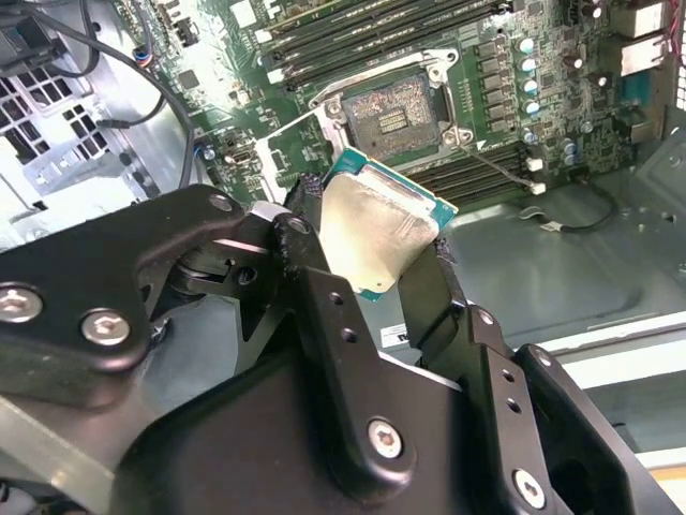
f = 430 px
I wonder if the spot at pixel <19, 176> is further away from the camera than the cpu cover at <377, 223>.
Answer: yes
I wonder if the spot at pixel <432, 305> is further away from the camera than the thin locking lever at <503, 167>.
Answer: no
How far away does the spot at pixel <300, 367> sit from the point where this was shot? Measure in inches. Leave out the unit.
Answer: 3.0
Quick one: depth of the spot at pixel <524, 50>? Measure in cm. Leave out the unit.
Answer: 26.3
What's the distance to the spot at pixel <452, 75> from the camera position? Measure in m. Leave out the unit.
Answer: 0.279
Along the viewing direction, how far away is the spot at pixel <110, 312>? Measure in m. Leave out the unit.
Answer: 0.063
